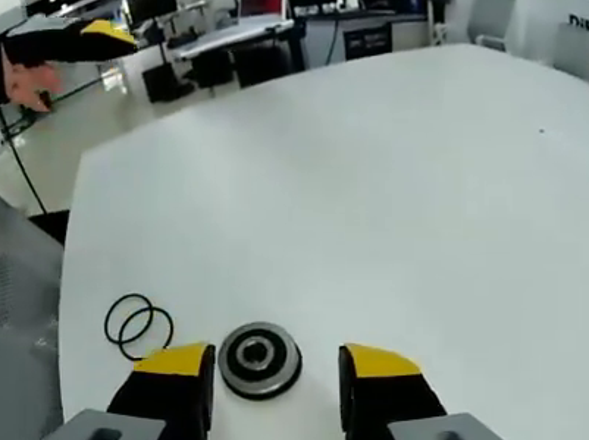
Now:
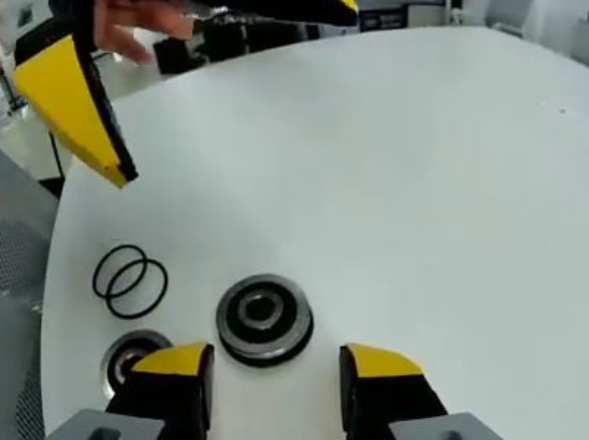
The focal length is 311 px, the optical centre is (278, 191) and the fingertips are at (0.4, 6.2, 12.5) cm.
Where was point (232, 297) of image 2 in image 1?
[231, 342]
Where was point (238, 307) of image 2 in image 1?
[236, 351]
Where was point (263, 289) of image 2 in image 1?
[257, 336]
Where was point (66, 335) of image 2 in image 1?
[84, 375]
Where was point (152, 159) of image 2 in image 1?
[148, 200]
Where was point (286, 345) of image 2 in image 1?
[279, 381]
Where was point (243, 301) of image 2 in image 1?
[240, 346]
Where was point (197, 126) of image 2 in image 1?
[189, 170]
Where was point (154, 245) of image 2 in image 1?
[158, 293]
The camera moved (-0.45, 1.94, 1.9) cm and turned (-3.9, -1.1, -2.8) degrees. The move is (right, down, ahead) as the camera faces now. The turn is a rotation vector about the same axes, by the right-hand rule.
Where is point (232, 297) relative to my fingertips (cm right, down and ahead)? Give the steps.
Match in image 1: (231, 342)
Lens distortion: too large to triangulate
Depth ≈ 13.6 cm
Right of the camera ≈ -2.1 cm
Down from the camera ≈ 4.8 cm
From the fingertips = (right, down, depth) − fingertips = (-2.1, 4.8, 13.6) − (0.4, 6.2, 12.5) = (-2.5, -1.4, 1.1) cm
Would the fingertips close on that exact spot? maybe
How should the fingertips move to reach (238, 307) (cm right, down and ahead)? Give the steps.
Match in image 1: (236, 351)
Lens distortion: too large to triangulate
Depth ≈ 13.1 cm
Right of the camera ≈ -1.8 cm
Down from the camera ≈ 5.1 cm
From the fingertips = (right, down, depth) − fingertips = (-1.8, 5.1, 13.1) − (0.4, 6.2, 12.5) = (-2.2, -1.1, 0.6) cm
Would the fingertips close on that exact spot? maybe
